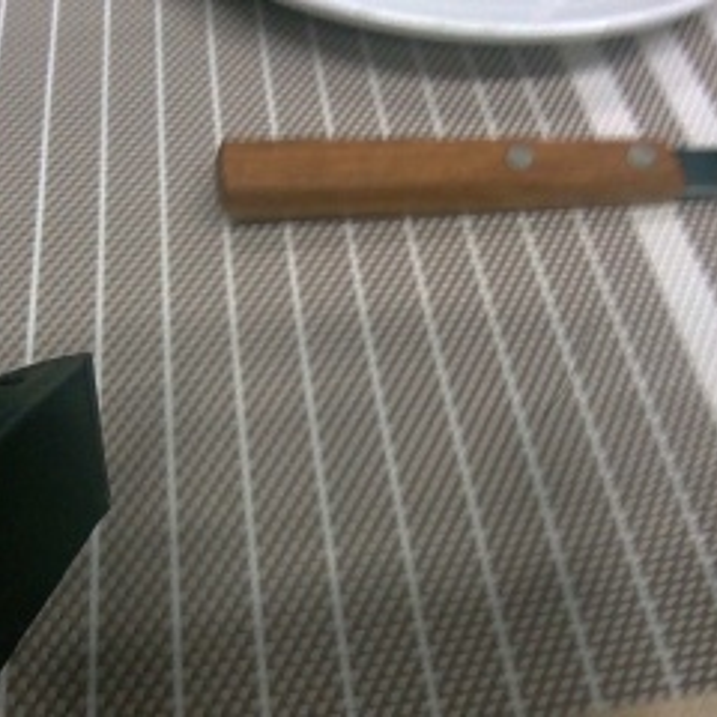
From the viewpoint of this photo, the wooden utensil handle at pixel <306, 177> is 13.0 cm away.
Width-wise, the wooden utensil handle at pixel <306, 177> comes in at 1.4 cm.
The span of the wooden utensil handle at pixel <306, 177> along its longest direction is 10.1 cm.
